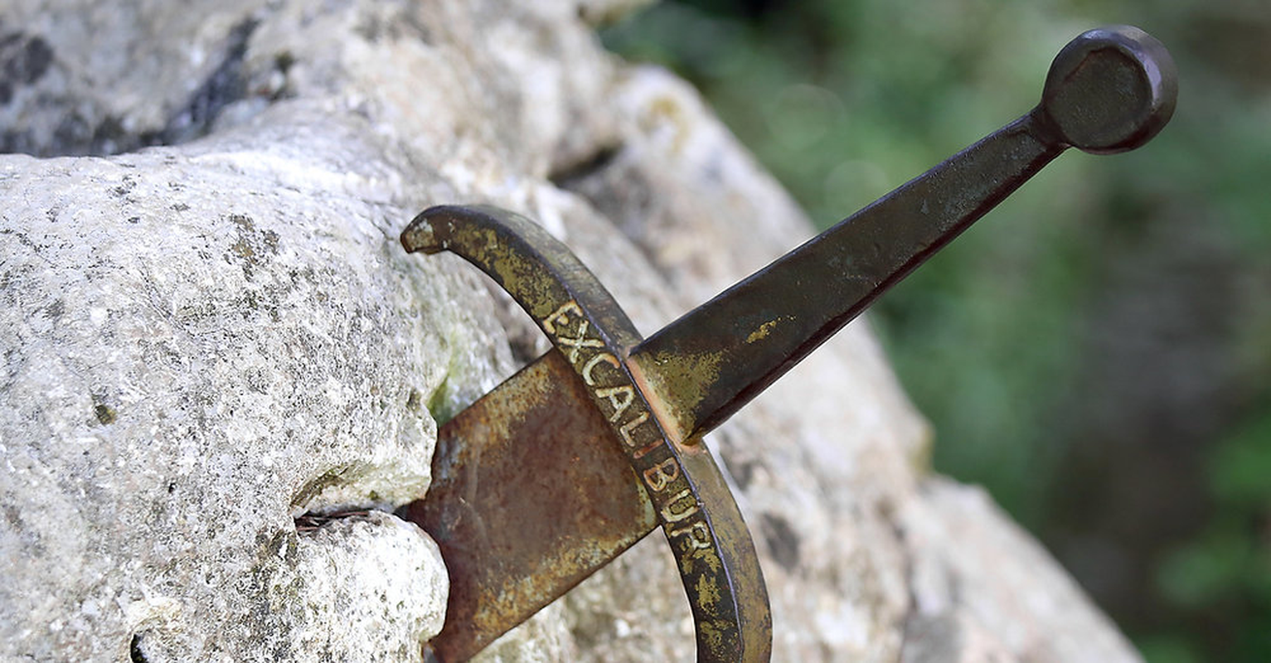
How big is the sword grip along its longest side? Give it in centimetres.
19.3
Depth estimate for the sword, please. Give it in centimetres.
53.7
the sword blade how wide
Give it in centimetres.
7.3
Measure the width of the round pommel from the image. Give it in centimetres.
4.0
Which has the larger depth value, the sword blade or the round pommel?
sword blade
